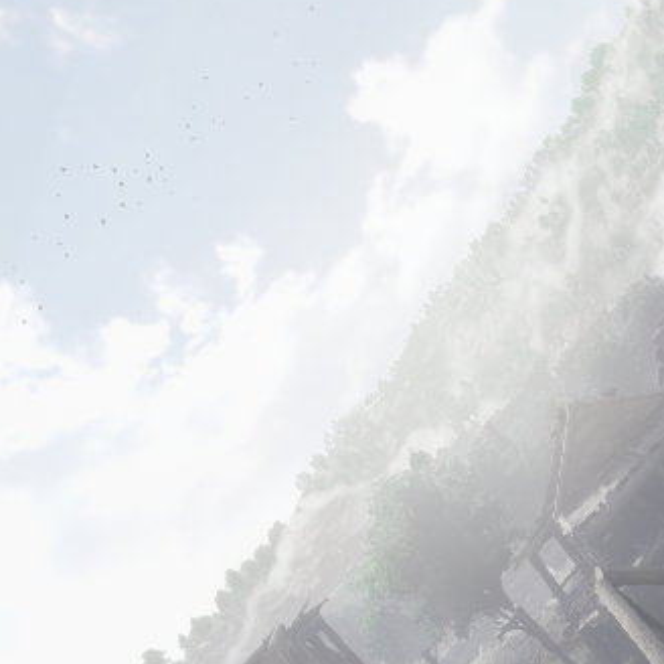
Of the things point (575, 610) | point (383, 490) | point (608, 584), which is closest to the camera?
point (608, 584)

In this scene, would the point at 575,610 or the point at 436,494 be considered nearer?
the point at 575,610

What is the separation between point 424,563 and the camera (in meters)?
40.6

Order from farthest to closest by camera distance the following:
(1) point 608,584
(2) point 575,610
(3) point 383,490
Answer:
(3) point 383,490, (2) point 575,610, (1) point 608,584

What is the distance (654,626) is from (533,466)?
207ft

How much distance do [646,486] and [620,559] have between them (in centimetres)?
337

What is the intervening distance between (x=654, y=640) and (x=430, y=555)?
26258mm

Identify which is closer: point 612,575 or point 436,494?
point 612,575

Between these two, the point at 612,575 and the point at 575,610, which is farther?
the point at 575,610

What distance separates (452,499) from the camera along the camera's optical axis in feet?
128

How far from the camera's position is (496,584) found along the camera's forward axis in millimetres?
40189

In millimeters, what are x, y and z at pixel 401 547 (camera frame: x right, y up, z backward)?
(4514, -12232, -40796)

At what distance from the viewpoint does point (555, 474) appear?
40.2 m

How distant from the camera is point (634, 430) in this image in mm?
31115

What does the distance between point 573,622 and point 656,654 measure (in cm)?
1369

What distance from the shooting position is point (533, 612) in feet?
214

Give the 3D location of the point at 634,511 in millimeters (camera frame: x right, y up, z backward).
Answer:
(14068, -8047, -30060)

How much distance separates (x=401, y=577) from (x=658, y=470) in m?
17.1

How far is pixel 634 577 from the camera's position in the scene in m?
17.7

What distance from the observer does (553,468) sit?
40227 millimetres

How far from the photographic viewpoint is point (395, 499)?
42600 millimetres

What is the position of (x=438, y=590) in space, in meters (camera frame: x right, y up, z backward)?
(6.49, -14.32, -39.89)

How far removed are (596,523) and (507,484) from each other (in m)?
50.8
